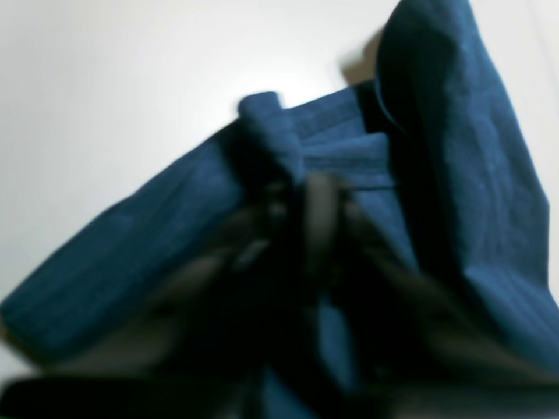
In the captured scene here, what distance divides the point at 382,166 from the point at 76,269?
13.7 centimetres

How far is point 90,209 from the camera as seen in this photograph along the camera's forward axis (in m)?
0.118

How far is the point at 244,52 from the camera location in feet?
0.500

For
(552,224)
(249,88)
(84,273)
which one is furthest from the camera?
(552,224)

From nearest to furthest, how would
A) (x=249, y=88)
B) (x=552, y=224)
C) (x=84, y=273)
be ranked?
1. (x=84, y=273)
2. (x=249, y=88)
3. (x=552, y=224)

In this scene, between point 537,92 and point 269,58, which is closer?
point 269,58

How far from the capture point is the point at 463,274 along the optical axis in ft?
0.470

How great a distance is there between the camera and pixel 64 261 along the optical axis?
0.359ft

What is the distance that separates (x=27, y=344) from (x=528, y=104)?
321mm

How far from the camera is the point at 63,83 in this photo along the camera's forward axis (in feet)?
0.404

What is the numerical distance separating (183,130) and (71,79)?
4.3cm

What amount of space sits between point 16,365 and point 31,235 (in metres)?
0.041

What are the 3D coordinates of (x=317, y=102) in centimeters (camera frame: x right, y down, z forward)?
(1.9, -5.4, 15.9)

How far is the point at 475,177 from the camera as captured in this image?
0.143m

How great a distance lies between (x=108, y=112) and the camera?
4.98 inches

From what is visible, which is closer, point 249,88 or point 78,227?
point 78,227

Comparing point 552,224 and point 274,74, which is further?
point 552,224

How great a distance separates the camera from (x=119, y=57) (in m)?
0.132

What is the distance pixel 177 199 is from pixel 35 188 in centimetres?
4.6

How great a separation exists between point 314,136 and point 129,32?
0.089 m

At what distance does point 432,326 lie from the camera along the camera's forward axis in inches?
2.30

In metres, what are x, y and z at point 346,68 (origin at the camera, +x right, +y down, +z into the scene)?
(0.037, -0.078, 0.172)

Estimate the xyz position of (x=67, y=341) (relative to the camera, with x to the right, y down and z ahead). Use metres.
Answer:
(-0.066, 0.042, 0.103)
